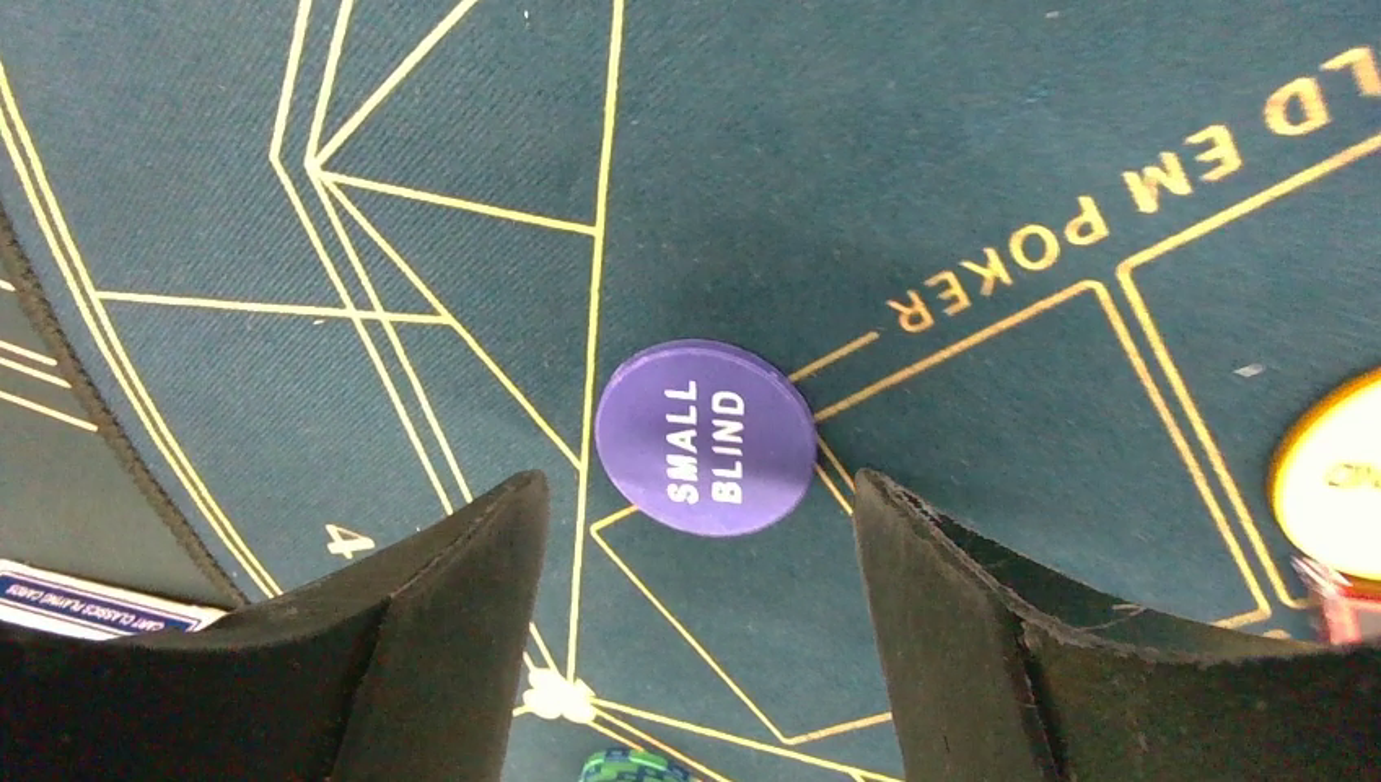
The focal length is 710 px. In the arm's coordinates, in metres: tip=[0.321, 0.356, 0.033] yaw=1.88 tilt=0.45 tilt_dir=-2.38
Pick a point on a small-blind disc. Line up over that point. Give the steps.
Small-blind disc: pixel (704, 437)
Spot straight below the gripper: (703, 501)
Gap right in the picture ≈ 0.001 m
Gap up in the picture ≈ 0.016 m
Picture right, in the arm's axes = (cos(yaw), sin(yaw)) = (cos(1.88), sin(1.88)) = (-0.304, 0.953)
Picture up, in the arm's axes = (-sin(yaw), cos(yaw)) = (-0.953, -0.304)
Move = gap right · picture right + gap up · picture up = 0.001 · (-0.304, 0.953) + 0.016 · (-0.953, -0.304) = (-0.016, -0.004) m
Target = tip + move = (0.321, 0.356) + (-0.016, -0.004) = (0.305, 0.352) m
Length of the move = √((-0.016)² + (-0.004)²) = 0.016 m
Lined up already (within 0.02 m)? 0.016 < 0.02, so yes
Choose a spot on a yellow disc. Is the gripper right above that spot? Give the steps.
Yellow disc: pixel (1326, 463)
Spot straight below the gripper: (703, 501)
Gap right in the picture ≈ 0.115 m
Gap up in the picture ≈ 0.022 m
Picture right, in the arm's axes = (cos(yaw), sin(yaw)) = (cos(1.88), sin(1.88)) = (-0.304, 0.953)
Picture up, in the arm's axes = (-sin(yaw), cos(yaw)) = (-0.953, -0.304)
Move = gap right · picture right + gap up · picture up = 0.115 · (-0.304, 0.953) + 0.022 · (-0.953, -0.304) = (-0.056, 0.103) m
Target = tip + move = (0.321, 0.356) + (-0.056, 0.103) = (0.265, 0.459) m
Length of the move = √((-0.056)² + 0.103²) = 0.117 m
Lined up (within 0.02 m)? 0.117 ≥ 0.02, so no
